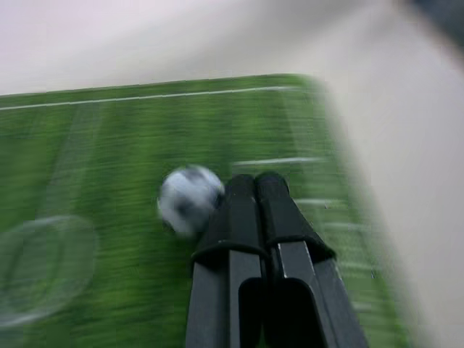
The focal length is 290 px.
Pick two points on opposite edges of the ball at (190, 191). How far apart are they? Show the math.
Actual span ≈ 2.6 cm
Edges: (170, 227), (205, 167)
Span in the image = √((205 - 170)² + (227 - 167)²) = 69 px
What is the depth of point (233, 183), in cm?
8.8
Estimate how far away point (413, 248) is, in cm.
10.2
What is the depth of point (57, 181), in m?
0.130
